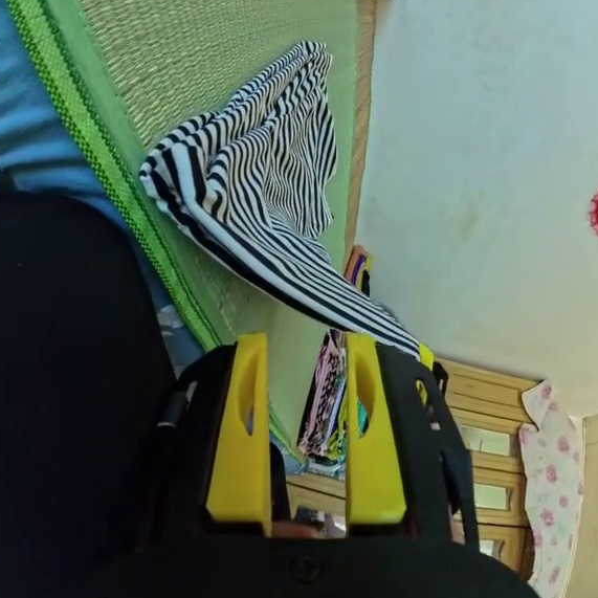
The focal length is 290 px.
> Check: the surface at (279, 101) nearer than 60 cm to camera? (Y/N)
Y
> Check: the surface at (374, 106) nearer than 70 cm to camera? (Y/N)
N
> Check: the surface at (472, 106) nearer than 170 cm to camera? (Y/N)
Y
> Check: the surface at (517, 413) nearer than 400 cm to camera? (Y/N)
Y
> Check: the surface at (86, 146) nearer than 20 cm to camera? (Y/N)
Y
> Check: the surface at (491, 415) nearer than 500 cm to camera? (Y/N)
Y
